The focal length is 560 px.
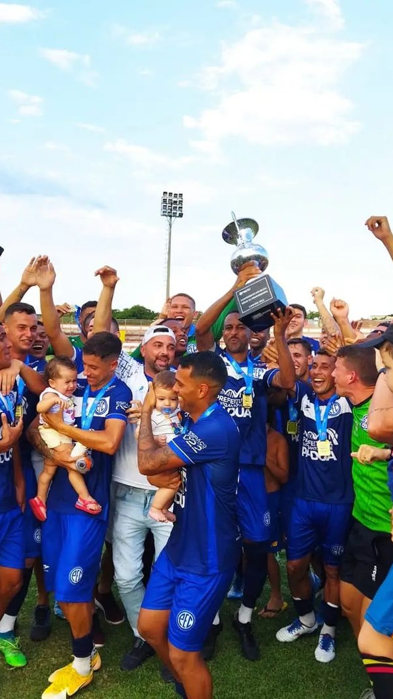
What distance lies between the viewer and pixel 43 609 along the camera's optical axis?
5.04 m

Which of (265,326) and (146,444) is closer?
(146,444)

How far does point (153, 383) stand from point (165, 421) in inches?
14.8

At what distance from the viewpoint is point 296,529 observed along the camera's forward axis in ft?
15.9

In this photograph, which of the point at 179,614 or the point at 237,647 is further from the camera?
the point at 237,647

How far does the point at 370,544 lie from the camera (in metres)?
4.14

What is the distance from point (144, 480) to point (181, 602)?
122 cm

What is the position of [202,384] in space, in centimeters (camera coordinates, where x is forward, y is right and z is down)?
(346, 4, 21)

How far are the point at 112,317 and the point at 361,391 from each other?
8.45 feet

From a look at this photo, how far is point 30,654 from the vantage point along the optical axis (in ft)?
15.2

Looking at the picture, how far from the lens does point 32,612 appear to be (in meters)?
5.32

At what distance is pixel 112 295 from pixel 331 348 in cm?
206

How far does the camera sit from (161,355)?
4695 millimetres

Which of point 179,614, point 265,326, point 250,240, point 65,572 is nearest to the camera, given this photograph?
point 179,614

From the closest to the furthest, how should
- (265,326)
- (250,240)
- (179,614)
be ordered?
(179,614) < (265,326) < (250,240)

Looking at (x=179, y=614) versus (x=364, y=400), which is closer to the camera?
(x=179, y=614)

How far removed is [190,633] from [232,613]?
2237 mm

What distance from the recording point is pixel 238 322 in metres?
5.15

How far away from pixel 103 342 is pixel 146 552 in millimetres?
2229

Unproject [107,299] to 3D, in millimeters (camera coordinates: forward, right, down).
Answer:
(5051, -802, -446)

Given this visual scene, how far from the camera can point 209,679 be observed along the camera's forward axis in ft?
11.3

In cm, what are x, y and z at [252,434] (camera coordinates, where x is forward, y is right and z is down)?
(503, 50, 76)

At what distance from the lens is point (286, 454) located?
5.26 m
